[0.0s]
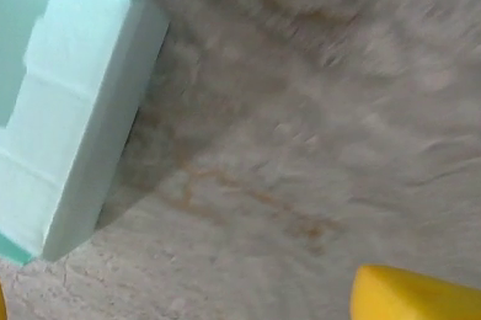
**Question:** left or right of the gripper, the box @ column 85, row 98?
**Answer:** From what I can see, left.

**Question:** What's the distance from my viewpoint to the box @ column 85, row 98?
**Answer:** Around 16.8 centimetres.

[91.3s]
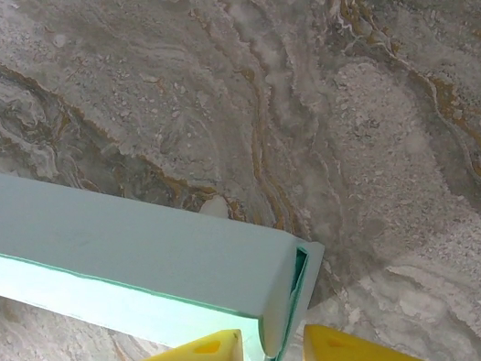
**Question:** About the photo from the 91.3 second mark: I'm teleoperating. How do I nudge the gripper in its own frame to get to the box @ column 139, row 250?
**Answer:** Should be 3.6 centimetres left, 2.1 centimetres up and 1.2 centimetres forward.

